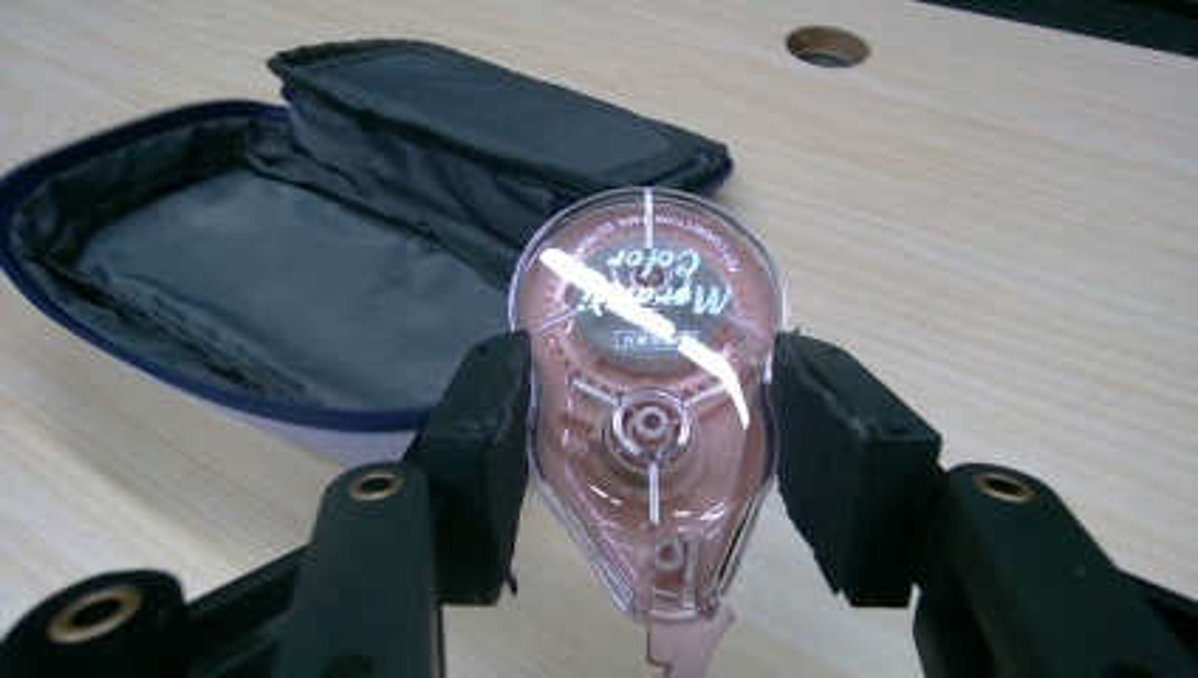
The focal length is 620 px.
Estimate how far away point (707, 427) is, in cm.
8.9
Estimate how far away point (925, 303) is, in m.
0.25
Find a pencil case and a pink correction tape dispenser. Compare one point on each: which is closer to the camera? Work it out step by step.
Pencil case: pixel (272, 247), depth ≈ 25.8 cm
Pink correction tape dispenser: pixel (645, 289), depth ≈ 9.7 cm
Compare the depths: 9.7 < 25.8
Closer: pink correction tape dispenser
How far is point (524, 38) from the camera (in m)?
0.38
